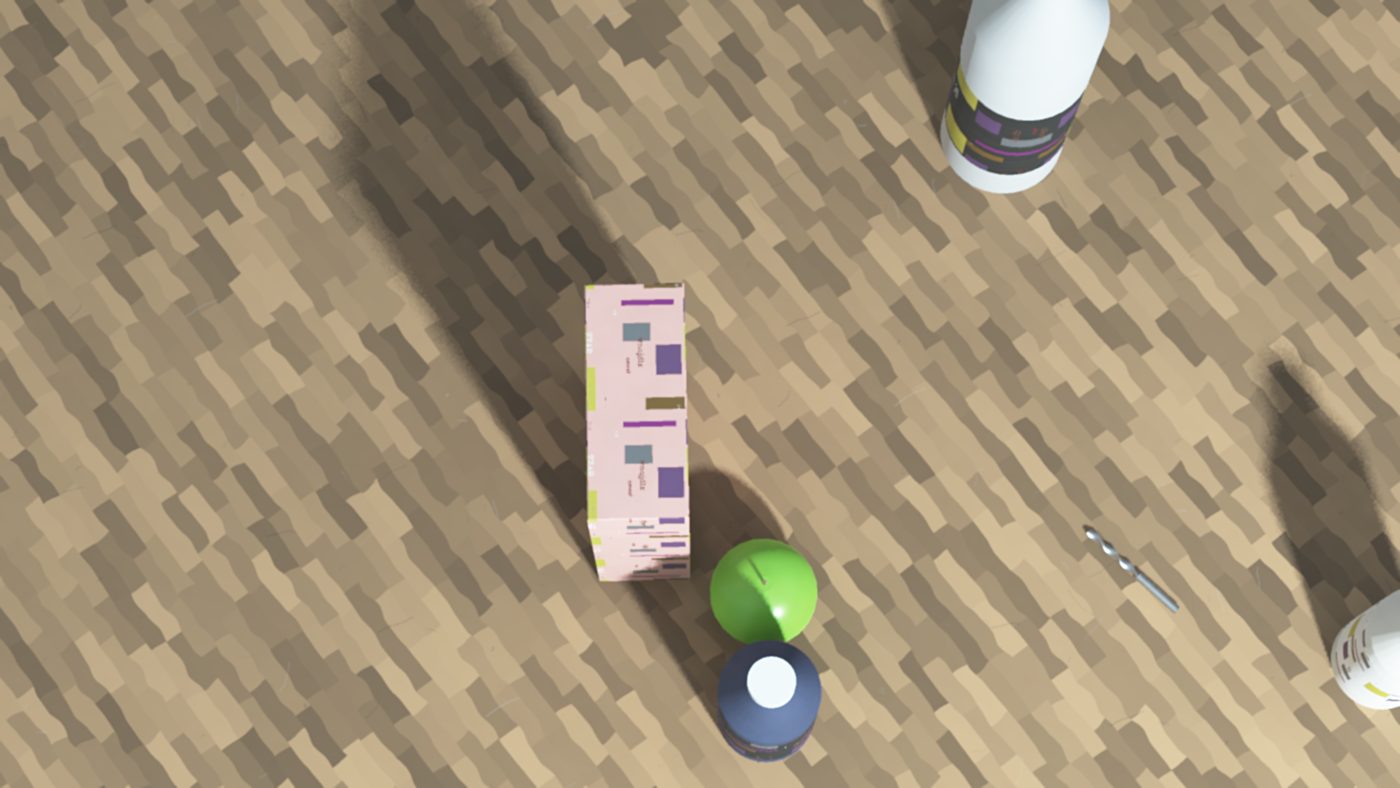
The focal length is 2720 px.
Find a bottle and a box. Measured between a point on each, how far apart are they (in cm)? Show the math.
Bottle: pixel (768, 700), depth: about 170.0 cm
Box: pixel (637, 431), depth: about 168.4 cm
Offset in the image plane: about 18.7 cm
Depth offset = 170.0 - 168.4 = 1.6 cm
Straight-line distance = sqrt(offset in the image plane^2 + depth offset^2) = sqrt(18.7^2 + 1.6^2) = 18.8 cm
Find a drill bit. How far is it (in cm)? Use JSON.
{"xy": [1139, 576], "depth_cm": 187.6}
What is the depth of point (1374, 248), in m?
1.939
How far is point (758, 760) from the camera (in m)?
1.844
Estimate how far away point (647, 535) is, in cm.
172.2
